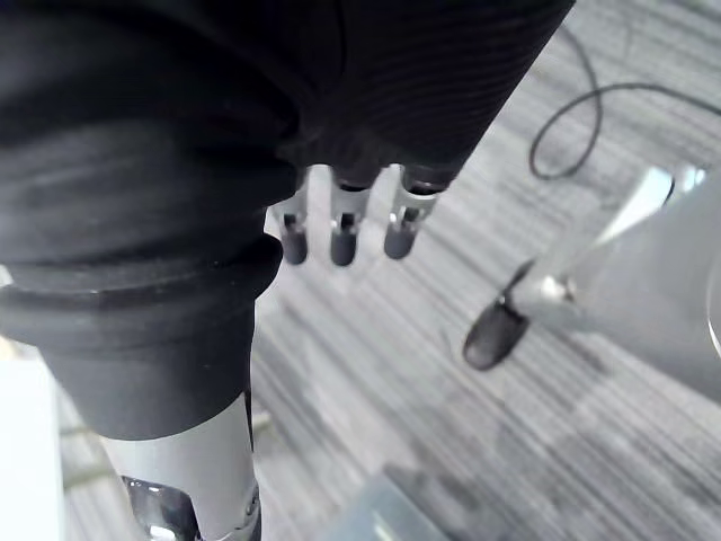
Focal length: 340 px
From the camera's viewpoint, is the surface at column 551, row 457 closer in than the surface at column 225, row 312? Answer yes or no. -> no
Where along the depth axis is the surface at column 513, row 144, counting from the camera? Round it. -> ~57 cm
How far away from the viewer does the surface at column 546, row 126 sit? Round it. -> ~55 cm
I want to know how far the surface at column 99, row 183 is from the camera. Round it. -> ~4 cm
